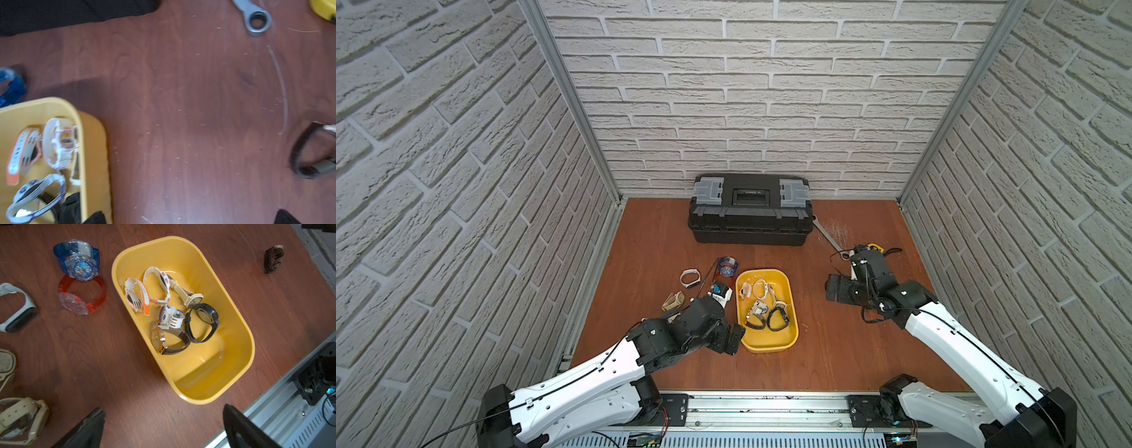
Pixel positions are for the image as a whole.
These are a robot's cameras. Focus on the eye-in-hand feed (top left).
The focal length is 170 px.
> Report the depth value at the yellow storage box at (95,158). Answer in m. Digits only.
0.219
> What's the horizontal offset of the yellow storage box at (95,158) from the tool tip in this view in m? Digits only. Count left as positive.
0.124
